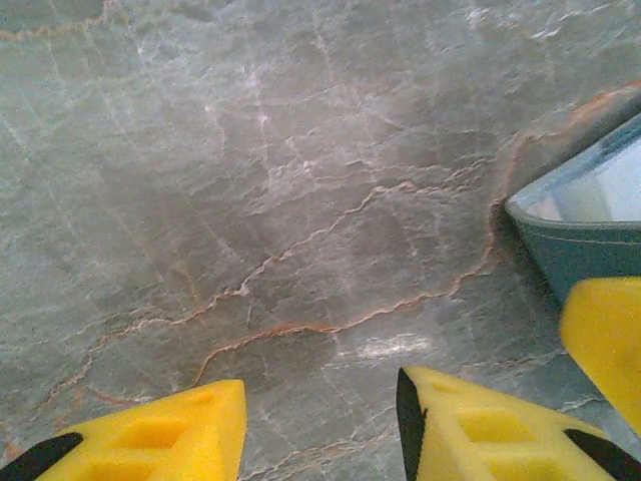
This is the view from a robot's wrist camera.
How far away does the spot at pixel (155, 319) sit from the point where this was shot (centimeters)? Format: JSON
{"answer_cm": 10.6}

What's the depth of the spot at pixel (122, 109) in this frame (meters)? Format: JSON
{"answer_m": 0.098}

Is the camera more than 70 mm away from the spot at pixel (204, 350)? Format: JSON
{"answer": true}

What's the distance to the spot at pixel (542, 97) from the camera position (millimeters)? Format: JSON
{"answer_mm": 131}

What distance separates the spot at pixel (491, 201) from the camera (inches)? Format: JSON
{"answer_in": 5.1}

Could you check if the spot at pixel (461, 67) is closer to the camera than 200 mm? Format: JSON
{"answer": true}

